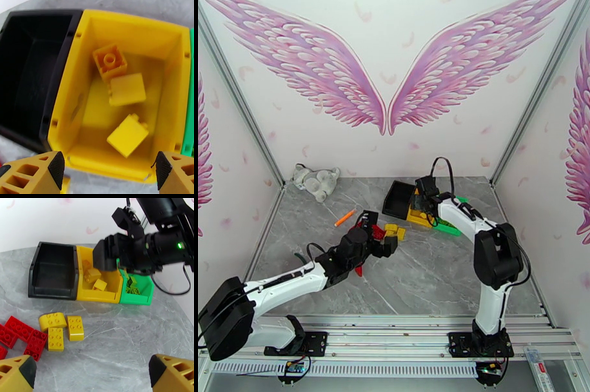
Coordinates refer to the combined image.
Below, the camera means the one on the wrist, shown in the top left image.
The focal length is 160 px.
distance gripper fingertips→the yellow bin at pixel x=134, y=23, in cm? Round it.

Roughly 13 cm

